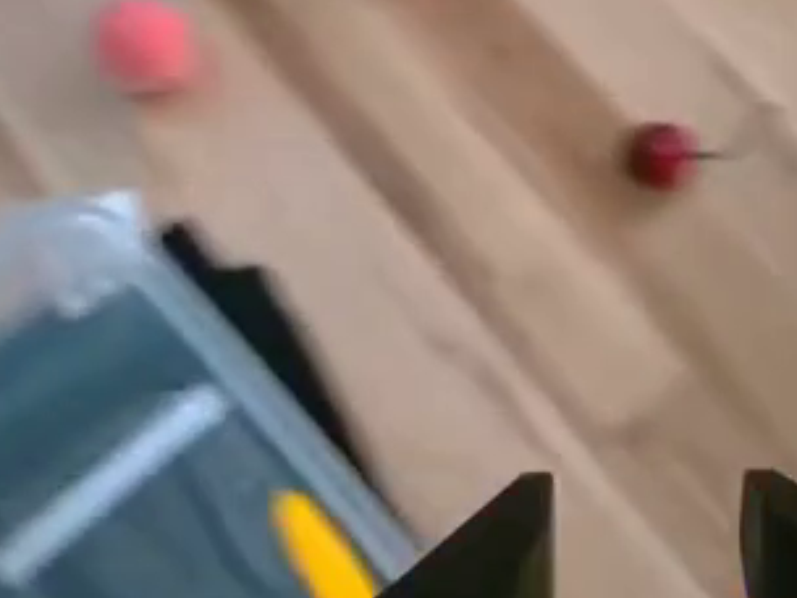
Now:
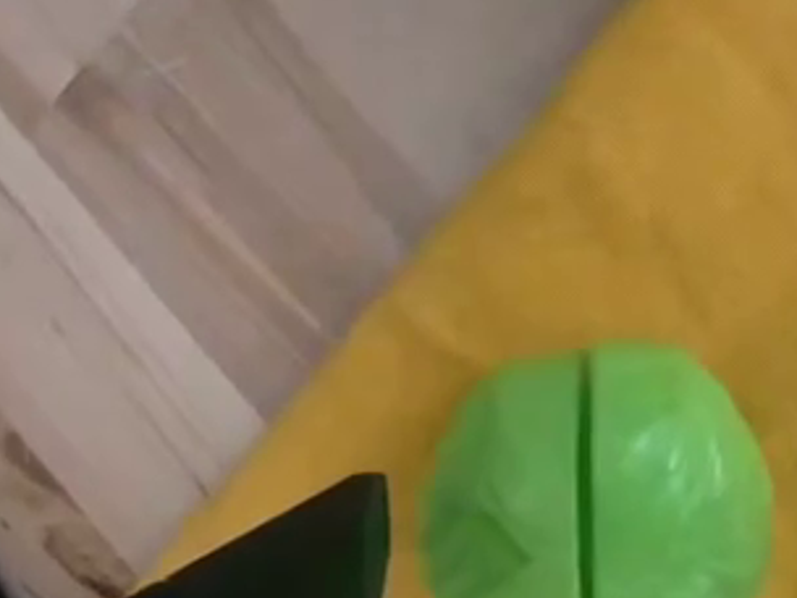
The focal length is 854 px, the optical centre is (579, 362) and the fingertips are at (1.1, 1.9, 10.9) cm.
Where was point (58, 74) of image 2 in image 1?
[617, 421]
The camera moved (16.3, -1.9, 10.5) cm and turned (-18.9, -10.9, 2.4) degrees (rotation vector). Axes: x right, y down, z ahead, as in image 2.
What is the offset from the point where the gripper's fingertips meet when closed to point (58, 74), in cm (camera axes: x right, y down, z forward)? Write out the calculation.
Same point in image 1: (617, 421)
Lens distortion: small
With the camera's turn undone = (617, 421) rotated by (18.9, 10.9, -2.4) degrees = (785, 125)
Shift in x = 785 − 58 = 727 px
Pixels from centre = 785 − 579 = 206 px
Depth = (focal length × move right − pixels from centre × move ahead) ÷ shift = (854 × 16.3 − 206 × 10.5) ÷ 727 = (13920.2 − 2163) ÷ 727 = 11757.2 ÷ 727 = 16.2 cm
Right of the camera ≈ -10.1 cm
Down from the camera ≈ -5.5 cm
Offset = (right, down, depth) − fingertips = (-10.1, -5.5, 16.2) − (1.1, 1.9, 10.9) = (-11.2, -7.4, 5.3) cm
Between the fingers? no
